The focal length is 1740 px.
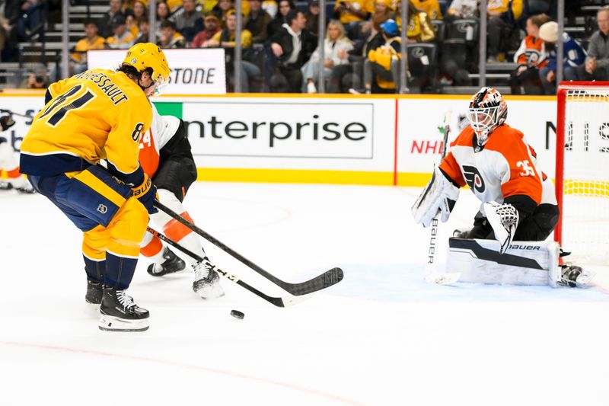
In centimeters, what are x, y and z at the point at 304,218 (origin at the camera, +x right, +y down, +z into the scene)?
(0, 11, 1212)

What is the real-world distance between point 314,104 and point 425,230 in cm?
525

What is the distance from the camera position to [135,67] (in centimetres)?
642

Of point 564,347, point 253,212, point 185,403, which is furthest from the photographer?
point 253,212

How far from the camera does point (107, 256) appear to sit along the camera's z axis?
634 centimetres

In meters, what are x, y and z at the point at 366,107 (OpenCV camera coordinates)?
(0.57, -0.88, 16.05)

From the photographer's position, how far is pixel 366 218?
12.2m

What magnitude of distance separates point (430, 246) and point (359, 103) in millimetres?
8094

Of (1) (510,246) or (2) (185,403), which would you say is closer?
(2) (185,403)

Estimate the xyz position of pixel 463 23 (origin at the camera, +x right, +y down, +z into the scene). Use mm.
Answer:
(1449, -1633, 15891)

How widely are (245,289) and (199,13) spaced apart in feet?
34.1

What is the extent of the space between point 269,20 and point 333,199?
353 cm

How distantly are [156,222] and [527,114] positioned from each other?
8214mm

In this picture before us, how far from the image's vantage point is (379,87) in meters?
16.2

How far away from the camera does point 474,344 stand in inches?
239

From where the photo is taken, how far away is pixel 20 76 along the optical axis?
1833cm

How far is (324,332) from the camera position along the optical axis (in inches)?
251

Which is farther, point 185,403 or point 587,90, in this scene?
point 587,90

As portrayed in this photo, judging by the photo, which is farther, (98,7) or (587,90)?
(98,7)

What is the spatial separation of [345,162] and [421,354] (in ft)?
34.2

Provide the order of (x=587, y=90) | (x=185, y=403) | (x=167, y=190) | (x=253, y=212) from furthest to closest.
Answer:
(x=253, y=212)
(x=587, y=90)
(x=167, y=190)
(x=185, y=403)

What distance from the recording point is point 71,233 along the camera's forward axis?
35.5ft

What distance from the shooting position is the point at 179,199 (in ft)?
25.0
